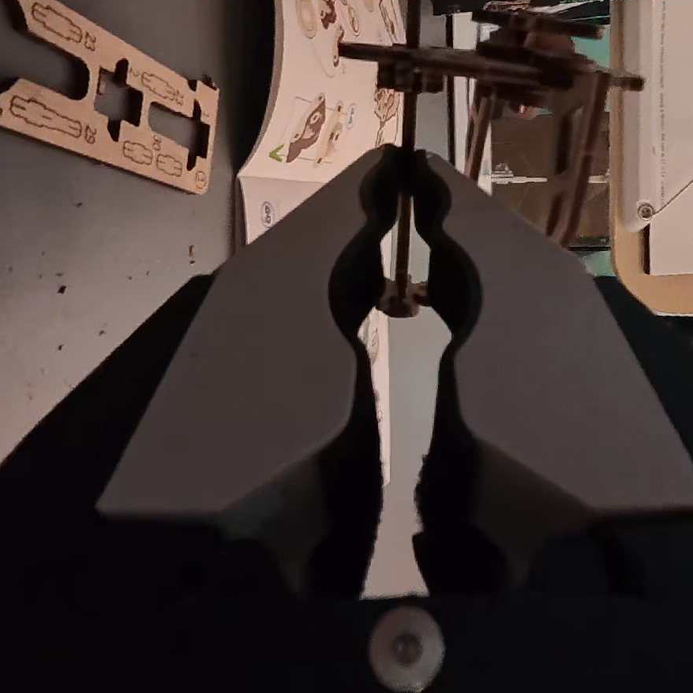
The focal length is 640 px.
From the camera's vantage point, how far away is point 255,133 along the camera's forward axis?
19.9 centimetres

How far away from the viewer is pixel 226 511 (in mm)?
71

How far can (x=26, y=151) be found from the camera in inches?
4.92

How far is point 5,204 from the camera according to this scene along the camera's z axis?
123 mm

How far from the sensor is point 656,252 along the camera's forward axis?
0.429m

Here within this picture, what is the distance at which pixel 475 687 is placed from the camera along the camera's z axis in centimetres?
5.4

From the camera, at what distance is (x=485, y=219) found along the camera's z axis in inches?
4.08

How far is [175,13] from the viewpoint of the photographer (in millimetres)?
157

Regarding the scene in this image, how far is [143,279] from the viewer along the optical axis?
0.529 ft
